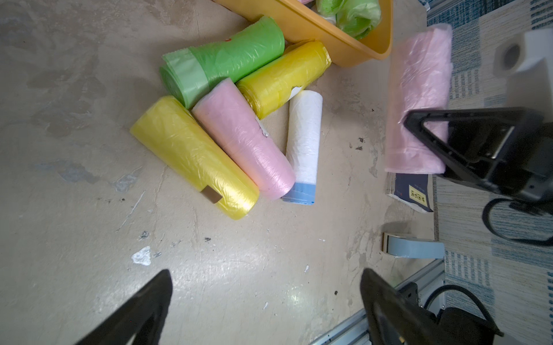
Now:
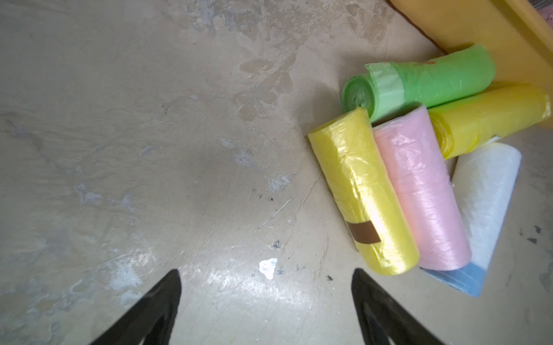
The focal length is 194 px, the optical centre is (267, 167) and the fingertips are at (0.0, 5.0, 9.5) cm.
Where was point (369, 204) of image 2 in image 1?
[203, 172]
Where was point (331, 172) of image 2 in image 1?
[167, 157]
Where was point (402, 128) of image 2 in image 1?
[212, 103]
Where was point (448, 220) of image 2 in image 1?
[271, 160]
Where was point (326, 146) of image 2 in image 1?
[148, 138]
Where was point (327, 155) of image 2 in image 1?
[154, 144]
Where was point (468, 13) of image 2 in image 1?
out of view
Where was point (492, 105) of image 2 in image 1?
[286, 64]
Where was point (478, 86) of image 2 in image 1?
[275, 50]
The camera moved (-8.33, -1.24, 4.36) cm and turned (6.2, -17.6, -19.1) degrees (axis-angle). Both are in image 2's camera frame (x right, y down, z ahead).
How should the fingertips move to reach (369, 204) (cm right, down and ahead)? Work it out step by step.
Match in image 1: (203, 172)
Lens distortion: small
Corrected for the turn = (203, 172) rotated by (-6.2, 17.6, 19.1) degrees = (262, 181)
Disparity in x = 262 − 369 = -107 px
Pixels from centre = 262 − 267 = -5 px
Depth = (focal length × move right − pixels from centre × move ahead) / disparity = (194 × (-8.33) − (-5) × 4.36) / (-107) = (-1616.02 − (-21.8)) / (-107) = -1594.22 / (-107) = 14.9 cm
Right of the camera ≈ 7.9 cm
Down from the camera ≈ 2.7 cm
Offset = (right, down, depth) − fingertips = (7.9, 2.7, 14.9) − (0.0, 5.0, 9.5) = (7.9, -2.3, 5.4) cm
Between the fingers? no
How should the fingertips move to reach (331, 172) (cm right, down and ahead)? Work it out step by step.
Match in image 1: (167, 157)
Lens distortion: small
Corrected for the turn = (167, 157) rotated by (-6.2, 17.6, 19.1) degrees = (238, 158)
Disparity in x = 238 − 331 = -93 px
Pixels from centre = 238 − 267 = -29 px
Depth = (focal length × move right − pixels from centre × move ahead) / disparity = (194 × (-8.33) − (-29) × 4.36) / (-93) = (-1616.02 − (-126.44)) / (-93) = -1489.58 / (-93) = 16.0 cm
Right of the camera = (x − centre x) × depth / focal length = (331 − 267) × 16.0 / 194 = 5.3 cm
Down from the camera = (y − centre y) × depth / focal length = (172 − 167) × 16.0 / 194 = 0.4 cm
Offset = (right, down, depth) − fingertips = (5.3, 0.4, 16.0) − (0.0, 5.0, 9.5) = (5.3, -4.6, 6.5) cm
Between the fingers? no
